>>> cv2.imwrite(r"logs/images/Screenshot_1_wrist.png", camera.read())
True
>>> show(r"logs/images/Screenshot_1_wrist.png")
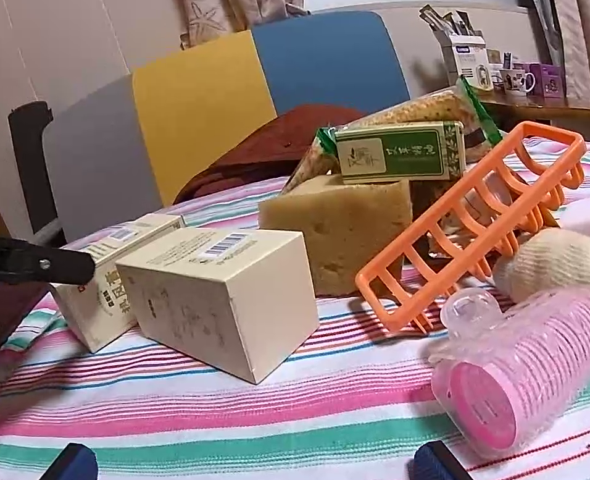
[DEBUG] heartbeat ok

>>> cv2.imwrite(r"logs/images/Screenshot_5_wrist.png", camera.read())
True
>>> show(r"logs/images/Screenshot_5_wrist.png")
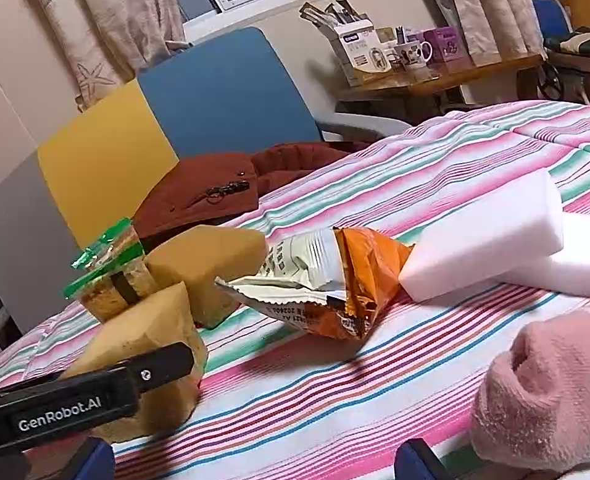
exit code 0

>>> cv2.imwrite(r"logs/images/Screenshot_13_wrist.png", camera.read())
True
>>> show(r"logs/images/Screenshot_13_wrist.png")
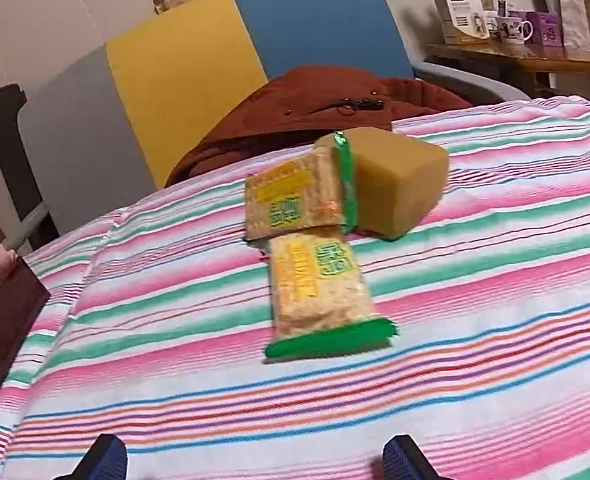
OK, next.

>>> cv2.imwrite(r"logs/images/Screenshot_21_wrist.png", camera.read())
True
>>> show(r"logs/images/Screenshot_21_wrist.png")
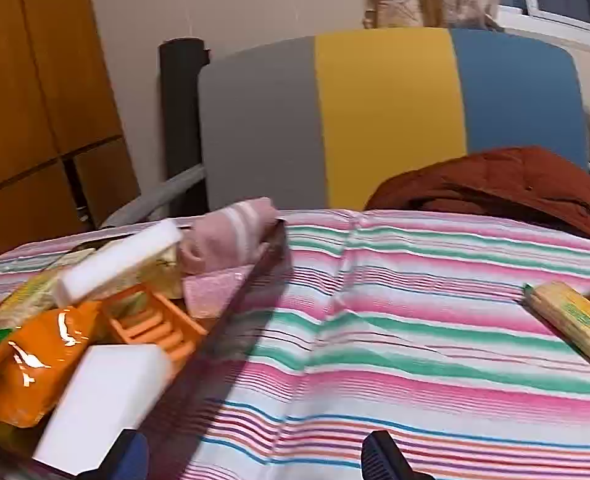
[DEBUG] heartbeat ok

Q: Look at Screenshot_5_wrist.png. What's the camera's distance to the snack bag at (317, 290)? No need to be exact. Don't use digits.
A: eighteen centimetres
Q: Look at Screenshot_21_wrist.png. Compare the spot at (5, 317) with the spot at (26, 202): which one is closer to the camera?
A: the spot at (5, 317)
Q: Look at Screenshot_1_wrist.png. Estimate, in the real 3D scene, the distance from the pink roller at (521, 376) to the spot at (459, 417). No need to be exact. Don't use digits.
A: three centimetres
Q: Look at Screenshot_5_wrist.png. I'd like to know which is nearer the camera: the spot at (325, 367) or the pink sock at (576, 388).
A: the pink sock at (576, 388)
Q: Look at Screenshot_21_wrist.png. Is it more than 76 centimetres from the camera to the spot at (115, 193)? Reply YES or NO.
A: YES
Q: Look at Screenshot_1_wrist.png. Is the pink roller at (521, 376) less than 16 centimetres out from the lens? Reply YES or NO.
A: YES
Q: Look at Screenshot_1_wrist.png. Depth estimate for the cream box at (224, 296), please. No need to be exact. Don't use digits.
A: fifteen centimetres
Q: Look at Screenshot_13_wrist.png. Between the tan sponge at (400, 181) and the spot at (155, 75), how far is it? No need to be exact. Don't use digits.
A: ninety centimetres
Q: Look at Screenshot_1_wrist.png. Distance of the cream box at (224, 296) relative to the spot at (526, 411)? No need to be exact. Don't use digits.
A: eleven centimetres
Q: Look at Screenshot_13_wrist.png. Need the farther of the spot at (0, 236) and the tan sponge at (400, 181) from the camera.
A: the spot at (0, 236)
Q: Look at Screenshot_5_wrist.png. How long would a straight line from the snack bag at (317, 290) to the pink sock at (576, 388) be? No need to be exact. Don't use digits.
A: twelve centimetres
